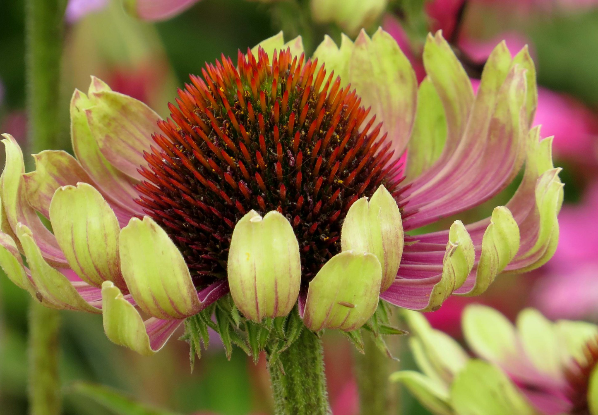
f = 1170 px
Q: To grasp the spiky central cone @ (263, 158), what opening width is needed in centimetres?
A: 3.2 cm
